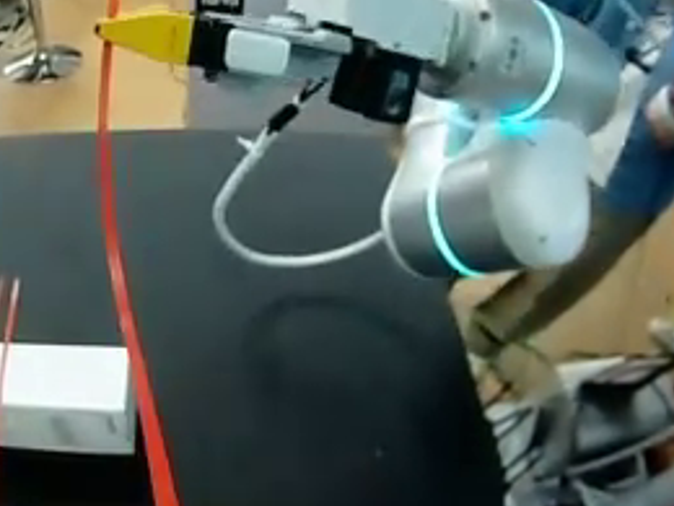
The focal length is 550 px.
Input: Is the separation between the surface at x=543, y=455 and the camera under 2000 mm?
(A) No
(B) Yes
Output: (B) Yes
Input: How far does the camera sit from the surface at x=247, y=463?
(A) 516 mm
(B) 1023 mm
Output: (A) 516 mm
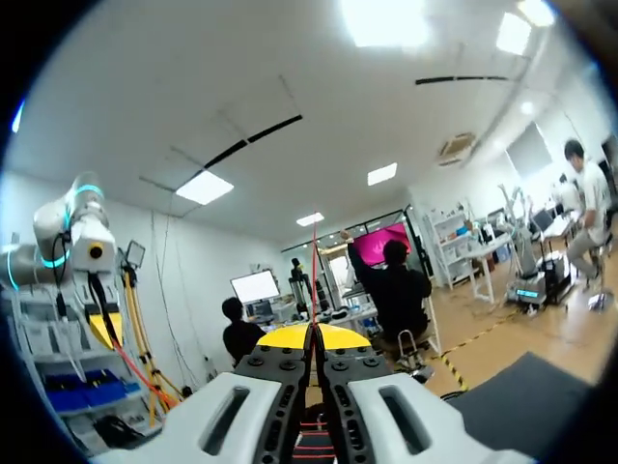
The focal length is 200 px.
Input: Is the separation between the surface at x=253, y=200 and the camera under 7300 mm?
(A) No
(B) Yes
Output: (B) Yes
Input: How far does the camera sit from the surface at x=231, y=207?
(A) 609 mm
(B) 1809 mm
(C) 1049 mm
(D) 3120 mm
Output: (D) 3120 mm
